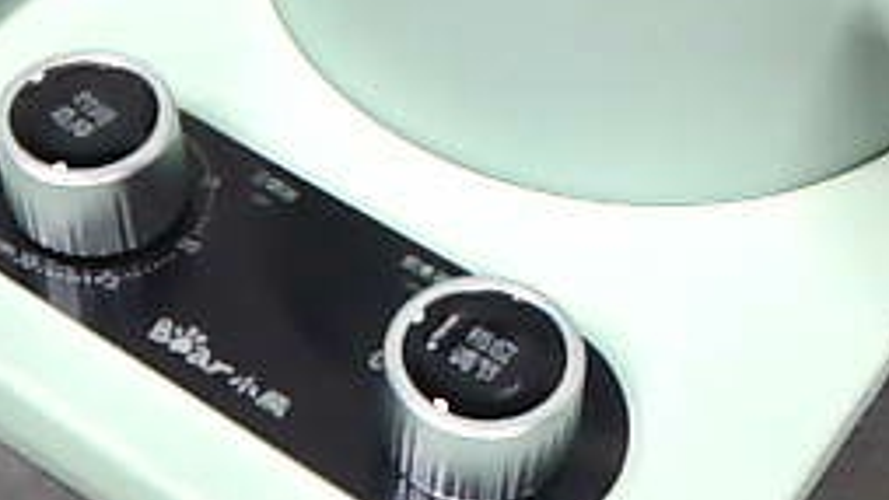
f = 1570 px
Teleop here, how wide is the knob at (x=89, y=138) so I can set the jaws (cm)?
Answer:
roughly 3.3 cm
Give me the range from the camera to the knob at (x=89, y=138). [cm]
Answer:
roughly 27.7 cm
